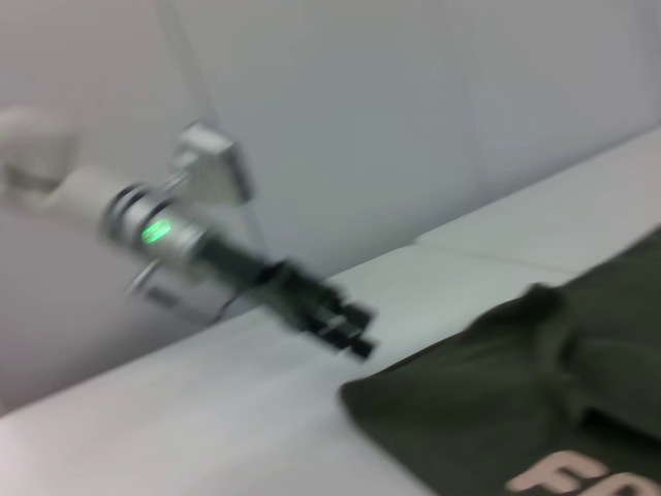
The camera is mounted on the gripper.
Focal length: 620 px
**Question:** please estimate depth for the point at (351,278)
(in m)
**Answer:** approximately 0.837 m

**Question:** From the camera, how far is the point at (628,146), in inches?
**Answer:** approximately 43.1 in

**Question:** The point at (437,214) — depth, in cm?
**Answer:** approximately 100.5 cm

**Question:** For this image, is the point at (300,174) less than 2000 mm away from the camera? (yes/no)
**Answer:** yes

